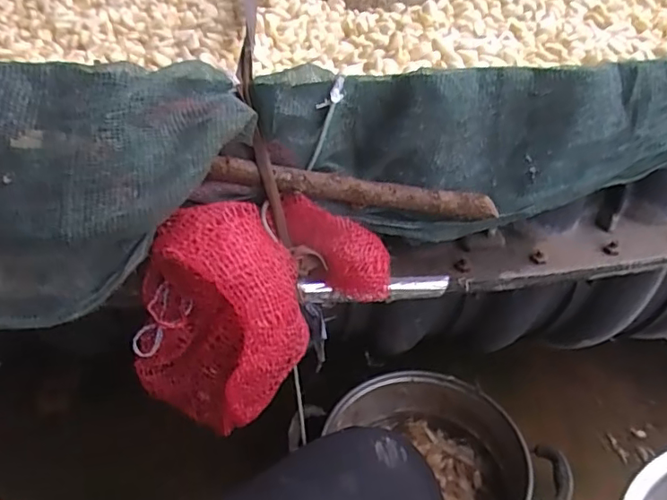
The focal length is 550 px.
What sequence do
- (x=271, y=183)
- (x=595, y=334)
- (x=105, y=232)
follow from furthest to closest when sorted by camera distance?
(x=595, y=334) > (x=271, y=183) > (x=105, y=232)

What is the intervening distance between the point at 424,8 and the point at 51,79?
1.884ft

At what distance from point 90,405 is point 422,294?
0.688 meters

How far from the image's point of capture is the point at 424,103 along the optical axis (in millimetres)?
489

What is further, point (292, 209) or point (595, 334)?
point (595, 334)

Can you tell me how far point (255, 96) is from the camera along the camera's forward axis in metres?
0.498

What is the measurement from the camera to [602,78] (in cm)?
50.5

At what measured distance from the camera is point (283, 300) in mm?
456

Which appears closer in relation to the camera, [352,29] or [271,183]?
[271,183]

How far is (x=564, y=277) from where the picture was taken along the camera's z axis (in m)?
0.557

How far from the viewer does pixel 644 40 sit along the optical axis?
0.719 metres

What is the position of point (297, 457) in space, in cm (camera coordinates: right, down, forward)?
(-2.8, 15.9, 42.3)

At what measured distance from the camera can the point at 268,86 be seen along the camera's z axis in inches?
19.48

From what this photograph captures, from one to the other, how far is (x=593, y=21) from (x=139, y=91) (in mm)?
652

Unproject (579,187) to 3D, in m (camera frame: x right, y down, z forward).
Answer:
(0.236, -0.060, 0.531)

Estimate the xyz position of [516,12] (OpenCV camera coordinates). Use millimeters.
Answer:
(273, -353, 822)

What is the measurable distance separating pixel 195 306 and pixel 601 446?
794 mm

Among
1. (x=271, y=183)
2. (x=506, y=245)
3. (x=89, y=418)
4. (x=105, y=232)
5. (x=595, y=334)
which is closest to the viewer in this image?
(x=105, y=232)

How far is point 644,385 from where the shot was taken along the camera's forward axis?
104.0 cm

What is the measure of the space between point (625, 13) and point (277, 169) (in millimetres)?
623

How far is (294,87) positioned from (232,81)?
6.3cm

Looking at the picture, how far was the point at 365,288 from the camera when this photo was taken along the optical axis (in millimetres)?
513

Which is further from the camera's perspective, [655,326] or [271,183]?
[655,326]
